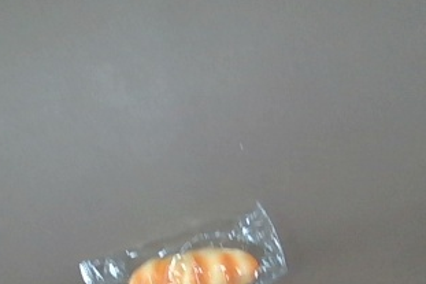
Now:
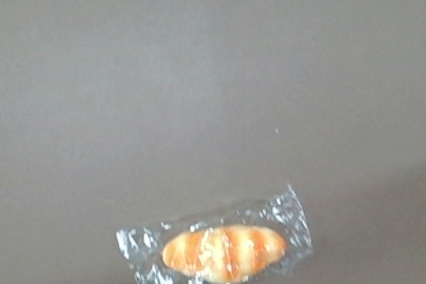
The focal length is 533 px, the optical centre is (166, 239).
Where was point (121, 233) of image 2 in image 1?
[84, 265]
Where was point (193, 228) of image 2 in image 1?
[161, 254]
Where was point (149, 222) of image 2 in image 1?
[114, 251]
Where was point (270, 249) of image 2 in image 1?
[242, 272]
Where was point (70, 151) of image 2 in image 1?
[24, 181]
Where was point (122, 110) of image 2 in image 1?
[77, 135]
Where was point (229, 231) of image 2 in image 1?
[198, 255]
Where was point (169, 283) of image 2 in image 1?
out of view
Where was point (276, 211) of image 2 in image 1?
[246, 232]
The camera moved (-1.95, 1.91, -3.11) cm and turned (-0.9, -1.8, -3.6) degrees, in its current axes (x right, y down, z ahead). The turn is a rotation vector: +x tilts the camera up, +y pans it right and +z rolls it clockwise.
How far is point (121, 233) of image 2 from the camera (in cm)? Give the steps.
Match in image 1: (84, 265)
Lens distortion: small
With the camera's turn undone = (84, 265) rotated by (0.9, 1.8, 3.6) degrees = (100, 252)
Shift in x = 100 − 121 = -21 px
Pixels from centre = 100 − 166 = -66 px
Depth = (focal length × move right − pixels from centre × move ahead) ÷ shift = (533 × (-1.95) − (-66) × (-3.11)) ÷ (-21) = (-1039.35 − 205.26) ÷ (-21) = -1244.61 ÷ (-21) = 59.3 cm
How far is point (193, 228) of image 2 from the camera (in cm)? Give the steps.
Match in image 1: (161, 254)
Lens distortion: small
With the camera's turn undone = (161, 254) rotated by (0.9, 1.8, 3.6) degrees = (177, 246)
Shift in y = 246 − 228 = 18 px
Pixels from centre = 246 − 239 = 7 px
Depth = (focal length × move down − pixels from centre × move ahead) ÷ shift = (533 × 1.91 − 7 × (-3.11)) ÷ 18 = (1018.03 − (-21.77)) ÷ 18 = 1039.8 ÷ 18 = 57.8 cm
